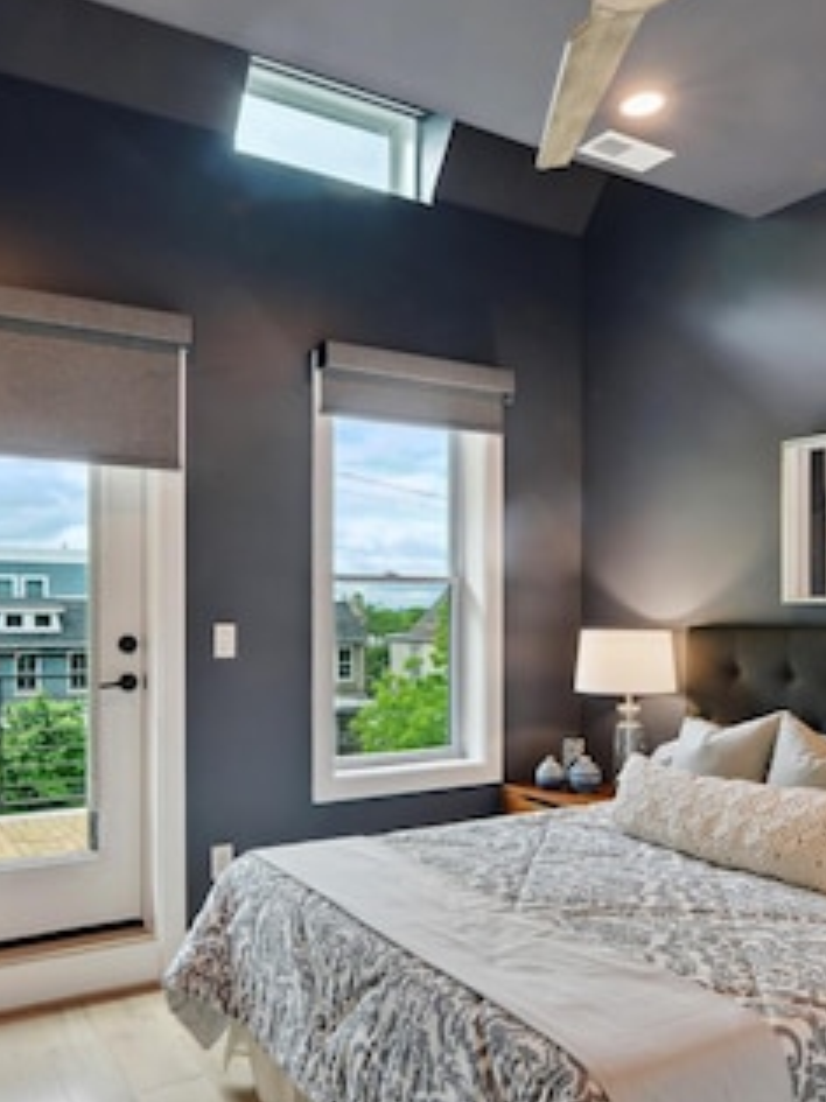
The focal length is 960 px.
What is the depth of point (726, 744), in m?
2.834
